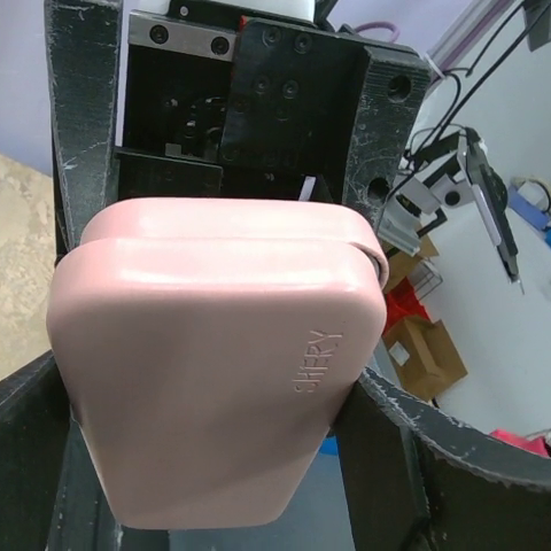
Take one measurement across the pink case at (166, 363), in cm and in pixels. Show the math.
True span ≈ 6.6 cm
Edge pixels: (57, 363), (365, 363)
Span in pixels = 365 − 57 = 308 px
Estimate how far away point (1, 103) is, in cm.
66.4
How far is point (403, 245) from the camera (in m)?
1.433
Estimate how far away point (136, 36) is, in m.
0.158
